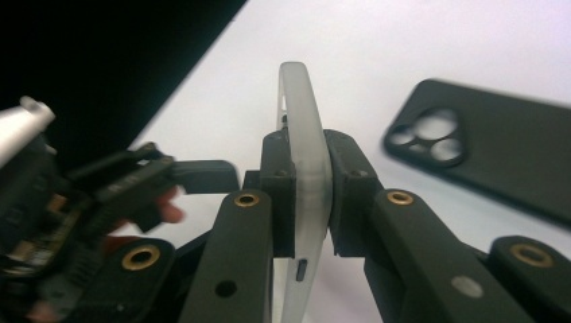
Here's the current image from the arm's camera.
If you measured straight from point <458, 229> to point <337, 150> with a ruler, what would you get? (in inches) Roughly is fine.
6 inches
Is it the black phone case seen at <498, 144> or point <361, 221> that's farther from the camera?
The black phone case seen at <498, 144>
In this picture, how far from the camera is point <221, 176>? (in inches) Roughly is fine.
7 inches
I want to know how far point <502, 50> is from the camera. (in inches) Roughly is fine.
9 inches
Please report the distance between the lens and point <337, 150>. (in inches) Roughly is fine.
4 inches
